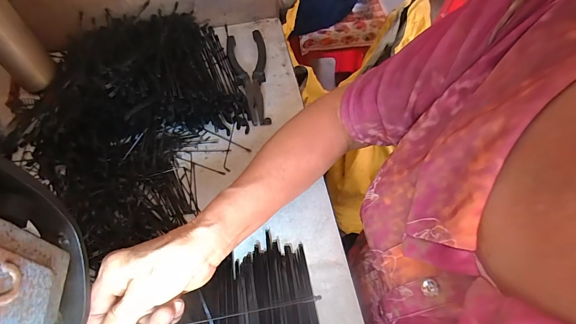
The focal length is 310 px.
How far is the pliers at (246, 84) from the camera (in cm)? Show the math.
Edge pixels: (228, 35), (262, 125)
True size across the view ~ 14.2 cm
Size in pixels = sqrt((262 - 228)**2 + (125 - 35)**2) = 96 px
Distance from the camera = focal length * true size / size in pixels = 310 * 14.2 / 96 = 45.9 cm
